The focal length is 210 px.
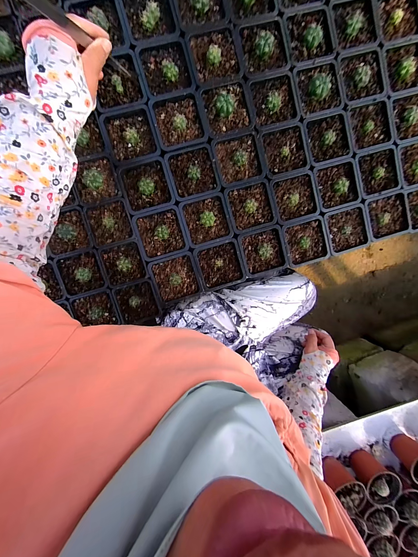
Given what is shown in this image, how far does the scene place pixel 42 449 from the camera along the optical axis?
0.13 metres

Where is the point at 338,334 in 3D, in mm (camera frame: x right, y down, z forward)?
(601, 260, 983)

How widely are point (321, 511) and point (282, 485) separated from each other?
0.08 metres

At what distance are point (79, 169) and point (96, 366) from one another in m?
0.40

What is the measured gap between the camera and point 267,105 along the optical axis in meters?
0.43

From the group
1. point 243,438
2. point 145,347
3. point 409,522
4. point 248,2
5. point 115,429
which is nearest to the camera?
point 115,429

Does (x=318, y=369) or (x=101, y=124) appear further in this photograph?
(x=318, y=369)

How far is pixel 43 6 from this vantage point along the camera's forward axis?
8.52 inches

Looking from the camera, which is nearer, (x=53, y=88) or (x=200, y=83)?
(x=53, y=88)

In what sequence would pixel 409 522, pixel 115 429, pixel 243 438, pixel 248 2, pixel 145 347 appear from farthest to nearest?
pixel 409 522 > pixel 248 2 > pixel 145 347 > pixel 243 438 > pixel 115 429

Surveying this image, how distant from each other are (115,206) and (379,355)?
1.06 metres

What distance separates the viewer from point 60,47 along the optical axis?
0.813ft

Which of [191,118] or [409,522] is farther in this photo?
[409,522]

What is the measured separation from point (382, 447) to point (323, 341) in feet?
1.27

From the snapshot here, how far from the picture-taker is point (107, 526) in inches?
4.26

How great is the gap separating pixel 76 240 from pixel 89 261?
48 millimetres

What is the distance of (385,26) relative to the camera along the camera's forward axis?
44.3 centimetres

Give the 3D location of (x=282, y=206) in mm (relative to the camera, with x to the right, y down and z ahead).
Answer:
(165, -161, 469)

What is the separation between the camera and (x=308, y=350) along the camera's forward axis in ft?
1.77

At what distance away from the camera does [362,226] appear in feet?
1.58

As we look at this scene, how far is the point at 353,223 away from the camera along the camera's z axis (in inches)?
19.07

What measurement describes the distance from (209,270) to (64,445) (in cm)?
36.8

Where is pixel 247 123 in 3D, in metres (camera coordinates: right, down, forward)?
(0.080, -0.319, 0.431)
